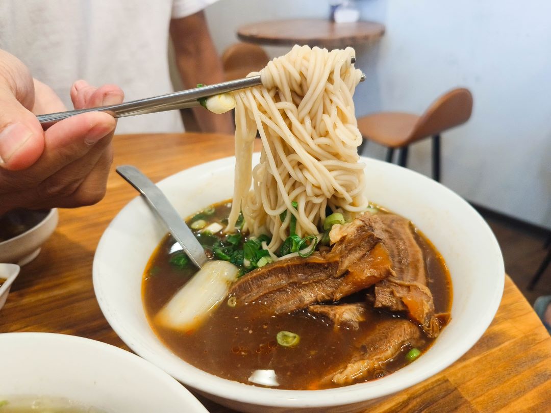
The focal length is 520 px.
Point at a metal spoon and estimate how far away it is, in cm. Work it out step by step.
Position in the image: (165, 212)
Opposite edges: (125, 165), (205, 262)
Size in the image = √((205 - 125)² + (262 - 165)²) = 126 px
True size ≈ 6.9 cm
Distance from the camera = focal length × true size / size in the image = 520 × 6.9 / 126 = 28.5 cm
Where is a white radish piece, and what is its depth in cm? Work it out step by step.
Position in the image: (198, 296)
Opposite edges: (164, 326), (232, 264)
Size in the image = √((232 - 164)² + (326 - 264)²) = 92 px
True size ≈ 4.6 cm
Distance from the camera = focal length × true size / size in the image = 520 × 4.6 / 92 = 26.0 cm
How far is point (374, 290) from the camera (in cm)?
25.4
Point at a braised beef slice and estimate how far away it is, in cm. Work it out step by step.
Position in the image: (316, 275)
Opposite edges: (230, 295), (386, 253)
Size in the image = √((386 - 230)² + (295 - 253)²) = 162 px
True size ≈ 8.1 cm
Distance from the camera = focal length × true size / size in the image = 520 × 8.1 / 162 = 26.0 cm
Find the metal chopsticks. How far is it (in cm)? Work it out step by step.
Position in the image: (162, 101)
Opposite edges: (39, 121), (365, 75)
Size in the image = √((365 - 39)² + (121 - 75)²) = 329 px
True size ≈ 14.8 cm
Distance from the camera = focal length × true size / size in the image = 520 × 14.8 / 329 = 23.4 cm
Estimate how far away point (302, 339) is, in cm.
23.9
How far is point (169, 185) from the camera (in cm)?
31.6
